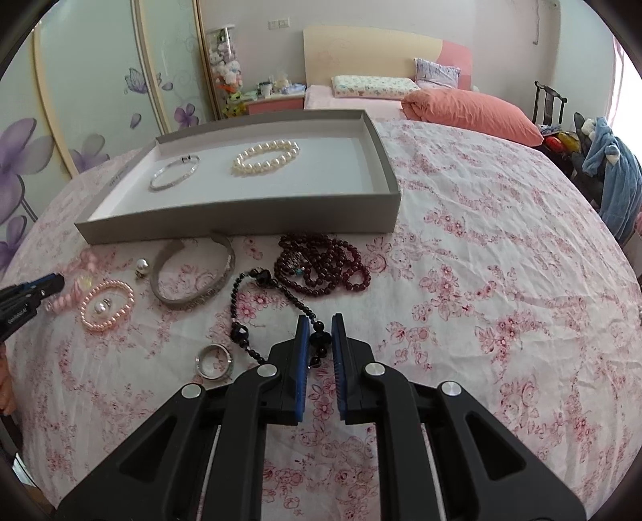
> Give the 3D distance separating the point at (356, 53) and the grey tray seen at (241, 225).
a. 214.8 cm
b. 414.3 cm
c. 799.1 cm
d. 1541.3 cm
a.
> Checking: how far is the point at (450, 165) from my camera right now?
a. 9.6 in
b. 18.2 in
a.
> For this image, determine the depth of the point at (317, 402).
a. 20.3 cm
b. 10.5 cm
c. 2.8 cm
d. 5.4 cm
b.
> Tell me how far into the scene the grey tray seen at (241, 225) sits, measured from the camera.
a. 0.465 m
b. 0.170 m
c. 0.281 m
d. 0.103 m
b.
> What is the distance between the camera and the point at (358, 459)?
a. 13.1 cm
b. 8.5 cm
b.
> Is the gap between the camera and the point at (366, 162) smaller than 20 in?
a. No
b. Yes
b.
